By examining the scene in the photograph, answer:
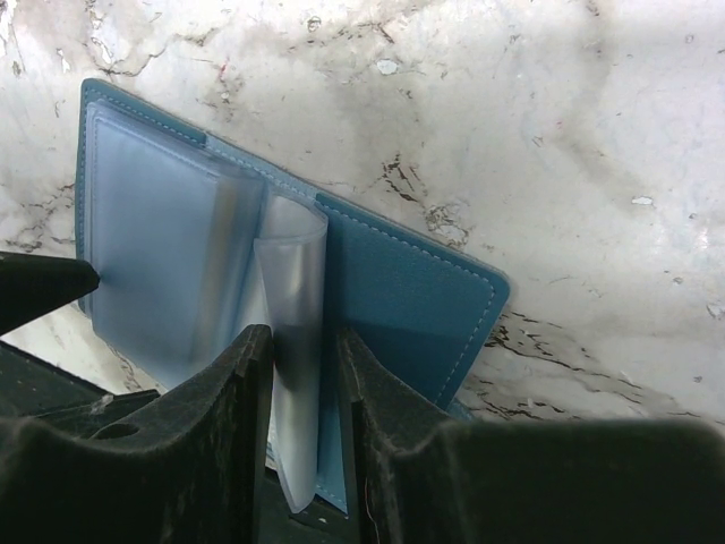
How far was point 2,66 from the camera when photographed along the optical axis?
7.28 inches

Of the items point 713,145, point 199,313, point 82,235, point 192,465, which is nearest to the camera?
point 192,465

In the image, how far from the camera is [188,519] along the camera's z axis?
5.9cm

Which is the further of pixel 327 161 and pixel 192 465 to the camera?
pixel 327 161

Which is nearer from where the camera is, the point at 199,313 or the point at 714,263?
the point at 714,263

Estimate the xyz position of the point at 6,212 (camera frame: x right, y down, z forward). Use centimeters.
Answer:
(-17.0, -2.8, 21.9)

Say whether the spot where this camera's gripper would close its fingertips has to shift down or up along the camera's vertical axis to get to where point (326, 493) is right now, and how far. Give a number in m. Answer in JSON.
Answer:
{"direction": "down", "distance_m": 0.062}

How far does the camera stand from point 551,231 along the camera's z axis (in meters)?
0.120

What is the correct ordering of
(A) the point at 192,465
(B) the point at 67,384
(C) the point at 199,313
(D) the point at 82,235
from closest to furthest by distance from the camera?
(A) the point at 192,465 → (C) the point at 199,313 → (D) the point at 82,235 → (B) the point at 67,384

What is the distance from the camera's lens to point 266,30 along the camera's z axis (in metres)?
0.133

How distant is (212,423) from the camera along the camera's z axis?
75 millimetres

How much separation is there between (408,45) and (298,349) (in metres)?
0.086

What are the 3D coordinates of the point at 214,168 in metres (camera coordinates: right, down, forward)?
(-0.045, -0.031, 0.145)

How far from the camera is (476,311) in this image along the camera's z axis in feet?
0.434

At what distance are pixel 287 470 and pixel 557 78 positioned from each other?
13.5cm

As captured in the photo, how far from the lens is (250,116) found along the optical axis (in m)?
0.144

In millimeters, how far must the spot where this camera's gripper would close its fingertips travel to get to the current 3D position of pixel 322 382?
20

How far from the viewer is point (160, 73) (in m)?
0.153

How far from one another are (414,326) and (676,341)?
61 mm

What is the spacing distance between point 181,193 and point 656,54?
126mm

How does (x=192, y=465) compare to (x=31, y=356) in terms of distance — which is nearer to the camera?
(x=192, y=465)

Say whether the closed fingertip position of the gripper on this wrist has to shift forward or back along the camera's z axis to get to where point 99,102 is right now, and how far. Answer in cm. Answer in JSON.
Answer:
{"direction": "forward", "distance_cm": 1.9}

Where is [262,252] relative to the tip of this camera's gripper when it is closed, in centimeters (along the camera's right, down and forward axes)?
(-1.1, -2.5, -0.9)

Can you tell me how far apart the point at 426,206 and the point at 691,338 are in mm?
67

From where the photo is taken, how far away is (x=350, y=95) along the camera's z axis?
0.130m

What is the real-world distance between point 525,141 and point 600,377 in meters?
0.062

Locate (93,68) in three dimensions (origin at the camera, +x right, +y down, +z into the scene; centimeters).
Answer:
(-9.5, -7.2, 16.5)
